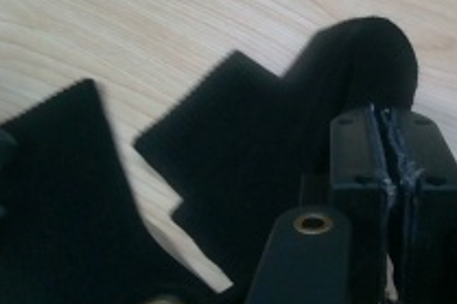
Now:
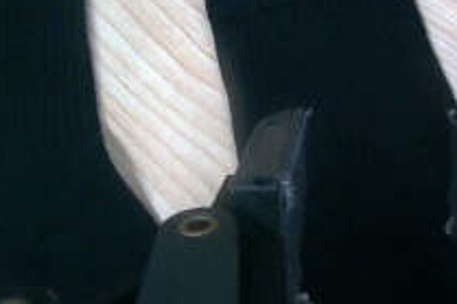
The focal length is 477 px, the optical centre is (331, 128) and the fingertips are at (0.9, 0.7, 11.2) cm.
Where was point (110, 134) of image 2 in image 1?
[152, 225]
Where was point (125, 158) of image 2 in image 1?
[167, 241]
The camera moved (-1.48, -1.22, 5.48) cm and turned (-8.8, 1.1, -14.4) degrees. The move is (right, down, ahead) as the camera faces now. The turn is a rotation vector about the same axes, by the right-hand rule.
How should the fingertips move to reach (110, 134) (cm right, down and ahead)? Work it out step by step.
In image 1: (152, 225)
Lens distortion: small
With the camera's turn undone = (152, 225) rotated by (8.8, -1.1, 14.4) degrees = (134, 104)
Parallax in y = 104 − 134 = -30 px
Pixels from centre = 104 − 128 = -24 px
Depth = (focal length × move down − pixels from centre × move ahead) / parallax = (477 × (-1.22) − (-24) × 5.48) / (-30) = (-581.94 − (-131.52)) / (-30) = -450.42 / (-30) = 15.0 cm
Right of the camera = (x − centre x) × depth / focal length = (110 − 331) × 15.0 / 477 = -6.9 cm
Down from the camera = (y − centre y) × depth / focal length = (134 − 128) × 15.0 / 477 = 0.2 cm
Offset = (right, down, depth) − fingertips = (-6.9, 0.2, 15.0) − (0.9, 0.7, 11.2) = (-7.8, -0.5, 3.8) cm
Would closing now pinch that exact spot? no
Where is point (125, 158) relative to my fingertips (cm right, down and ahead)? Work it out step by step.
In image 1: (167, 241)
Lens distortion: small
With the camera's turn undone = (167, 241) rotated by (8.8, -1.1, 14.4) degrees = (146, 122)
Parallax in y = 122 − 158 = -36 px
Pixels from centre = 122 − 128 = -6 px
Depth = (focal length × move down − pixels from centre × move ahead) / parallax = (477 × (-1.22) − (-6) × 5.48) / (-36) = (-581.94 − (-32.88)) / (-36) = -549.06 / (-36) = 15.3 cm
Right of the camera = (x − centre x) × depth / focal length = (125 − 331) × 15.3 / 477 = -6.6 cm
Down from the camera = (y − centre y) × depth / focal length = (158 − 128) × 15.3 / 477 = 1.0 cm
Offset = (right, down, depth) − fingertips = (-6.6, 1.0, 15.3) − (0.9, 0.7, 11.2) = (-7.5, 0.3, 4.1) cm
Would closing now pinch that exact spot? no
